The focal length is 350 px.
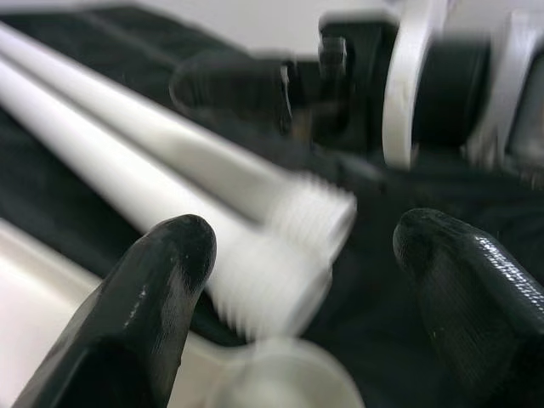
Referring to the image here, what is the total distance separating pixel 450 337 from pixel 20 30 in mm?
464

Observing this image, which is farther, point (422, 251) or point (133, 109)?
point (133, 109)

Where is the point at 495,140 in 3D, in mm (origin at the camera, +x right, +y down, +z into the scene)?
(83, -23, 130)

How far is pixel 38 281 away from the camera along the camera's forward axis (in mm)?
162

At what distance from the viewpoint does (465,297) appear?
68 mm

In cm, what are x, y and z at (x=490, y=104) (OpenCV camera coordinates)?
(7.8, -3.6, 12.6)

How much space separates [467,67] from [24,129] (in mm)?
272

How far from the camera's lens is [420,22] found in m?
0.120

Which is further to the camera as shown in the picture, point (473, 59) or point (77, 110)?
point (77, 110)

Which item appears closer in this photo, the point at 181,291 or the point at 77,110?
the point at 181,291

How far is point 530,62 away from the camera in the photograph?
116mm

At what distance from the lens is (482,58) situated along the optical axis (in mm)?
122

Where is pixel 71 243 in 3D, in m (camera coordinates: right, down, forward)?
(-0.108, 0.022, 0.183)

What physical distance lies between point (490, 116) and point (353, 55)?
56 mm

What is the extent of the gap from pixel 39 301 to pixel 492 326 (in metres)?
0.174

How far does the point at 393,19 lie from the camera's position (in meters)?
0.131

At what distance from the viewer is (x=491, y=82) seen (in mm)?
123

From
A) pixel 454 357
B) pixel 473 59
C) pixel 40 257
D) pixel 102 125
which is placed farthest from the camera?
pixel 102 125

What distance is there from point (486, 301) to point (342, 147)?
0.107 metres

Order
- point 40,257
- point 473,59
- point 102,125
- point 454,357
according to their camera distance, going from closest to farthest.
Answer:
point 454,357
point 473,59
point 40,257
point 102,125

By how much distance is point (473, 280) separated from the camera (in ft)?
0.217

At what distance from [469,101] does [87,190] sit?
0.207 meters

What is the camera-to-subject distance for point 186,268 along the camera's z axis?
0.078 m
